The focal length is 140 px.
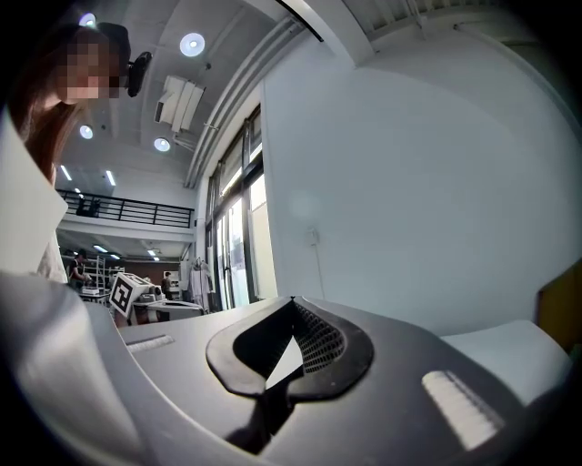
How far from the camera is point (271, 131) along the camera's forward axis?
4.329 feet

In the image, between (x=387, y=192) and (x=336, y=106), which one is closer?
(x=387, y=192)

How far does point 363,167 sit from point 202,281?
12.319 feet

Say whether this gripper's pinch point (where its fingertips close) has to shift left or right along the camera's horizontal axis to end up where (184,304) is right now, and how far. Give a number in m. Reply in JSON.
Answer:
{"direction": "left", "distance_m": 0.221}

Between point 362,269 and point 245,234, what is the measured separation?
72.63 inches

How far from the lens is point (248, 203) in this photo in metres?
2.24

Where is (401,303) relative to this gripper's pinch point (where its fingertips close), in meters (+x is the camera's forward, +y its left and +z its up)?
(0.343, -0.481, -0.268)

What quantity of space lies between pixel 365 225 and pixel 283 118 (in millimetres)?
1338

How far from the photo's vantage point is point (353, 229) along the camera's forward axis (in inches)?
25.81

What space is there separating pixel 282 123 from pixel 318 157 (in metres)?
0.74

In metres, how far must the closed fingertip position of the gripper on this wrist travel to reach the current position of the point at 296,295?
0.86

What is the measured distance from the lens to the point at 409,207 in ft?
1.56

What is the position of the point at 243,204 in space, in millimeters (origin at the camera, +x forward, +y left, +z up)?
(2248, 818, 421)

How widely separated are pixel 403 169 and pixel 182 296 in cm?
522.3

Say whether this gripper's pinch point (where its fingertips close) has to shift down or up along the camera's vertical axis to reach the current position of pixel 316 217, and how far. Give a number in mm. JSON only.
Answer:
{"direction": "up", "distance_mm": 126}

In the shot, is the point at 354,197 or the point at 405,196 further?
the point at 354,197

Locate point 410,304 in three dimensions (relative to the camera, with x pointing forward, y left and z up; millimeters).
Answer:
(421, -502, -318)

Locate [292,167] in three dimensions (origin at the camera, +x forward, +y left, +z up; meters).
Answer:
(1.018, -0.010, 0.486)

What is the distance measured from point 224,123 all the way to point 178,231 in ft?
14.87

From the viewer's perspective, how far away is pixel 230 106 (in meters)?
2.85

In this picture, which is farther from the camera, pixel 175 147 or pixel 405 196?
pixel 175 147

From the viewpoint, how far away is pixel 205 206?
4695 millimetres

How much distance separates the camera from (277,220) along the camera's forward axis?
1.07m

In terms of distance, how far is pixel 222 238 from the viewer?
111.34 inches

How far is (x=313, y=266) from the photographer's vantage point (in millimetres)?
803

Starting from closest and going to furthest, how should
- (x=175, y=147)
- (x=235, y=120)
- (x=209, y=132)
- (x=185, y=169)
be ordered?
(x=235, y=120) < (x=209, y=132) < (x=175, y=147) < (x=185, y=169)

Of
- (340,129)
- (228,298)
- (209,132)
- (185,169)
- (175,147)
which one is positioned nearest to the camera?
(340,129)
